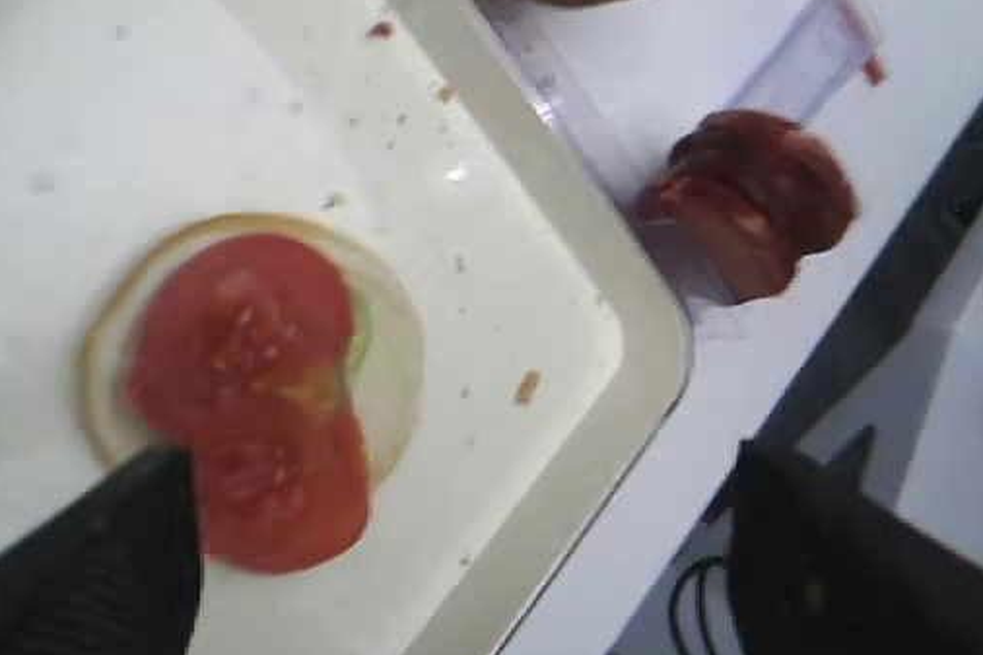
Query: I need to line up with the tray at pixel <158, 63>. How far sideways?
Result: Roughly 8.0 centimeters to the left.
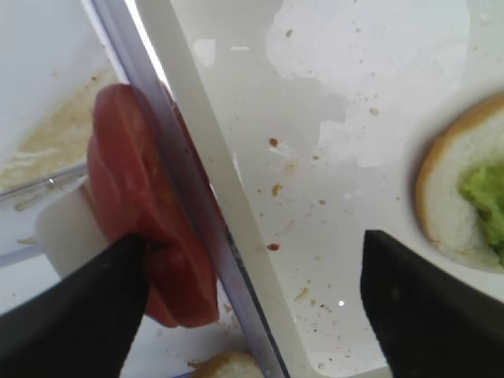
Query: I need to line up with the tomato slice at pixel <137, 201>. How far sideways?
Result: Roughly 3.6 centimeters to the left.
